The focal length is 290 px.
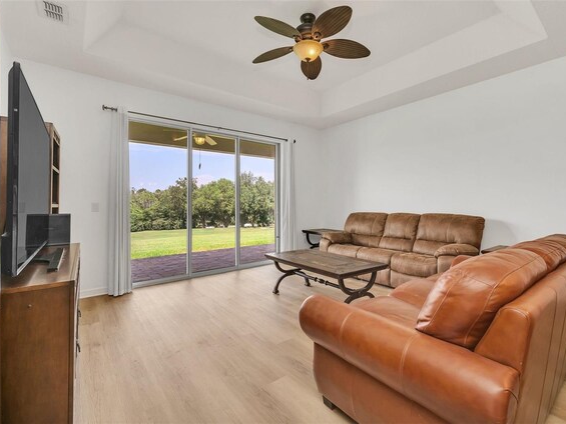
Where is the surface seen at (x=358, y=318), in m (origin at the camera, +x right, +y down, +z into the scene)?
(0.32, 0.46, 1.22)

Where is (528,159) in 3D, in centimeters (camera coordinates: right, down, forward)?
(283, -60, 321)

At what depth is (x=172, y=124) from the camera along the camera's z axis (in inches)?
160

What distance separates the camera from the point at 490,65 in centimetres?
315

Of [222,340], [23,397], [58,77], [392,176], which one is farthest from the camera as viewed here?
[392,176]

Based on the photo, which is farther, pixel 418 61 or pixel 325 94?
pixel 325 94

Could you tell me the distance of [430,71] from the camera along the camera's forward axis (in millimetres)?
3475

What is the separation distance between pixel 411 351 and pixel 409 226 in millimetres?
3413

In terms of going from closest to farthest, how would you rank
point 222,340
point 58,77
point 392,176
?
point 222,340 → point 58,77 → point 392,176

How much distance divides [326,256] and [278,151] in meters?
2.60

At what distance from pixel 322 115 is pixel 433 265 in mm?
3097

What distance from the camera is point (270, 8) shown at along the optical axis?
2.83 metres

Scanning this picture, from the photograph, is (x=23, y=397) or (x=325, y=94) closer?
(x=23, y=397)

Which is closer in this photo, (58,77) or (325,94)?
(58,77)

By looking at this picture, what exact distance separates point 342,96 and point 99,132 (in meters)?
3.49

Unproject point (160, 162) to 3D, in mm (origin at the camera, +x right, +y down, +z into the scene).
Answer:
(-1715, -698, 4090)

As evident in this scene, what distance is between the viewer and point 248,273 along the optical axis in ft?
14.6

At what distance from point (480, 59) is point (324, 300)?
3298 millimetres

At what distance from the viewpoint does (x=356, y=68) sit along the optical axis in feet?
13.3

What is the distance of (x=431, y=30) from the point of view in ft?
10.3

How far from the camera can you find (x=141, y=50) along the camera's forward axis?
3.28 m

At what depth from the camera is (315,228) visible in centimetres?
579

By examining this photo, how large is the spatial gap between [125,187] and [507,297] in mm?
3804
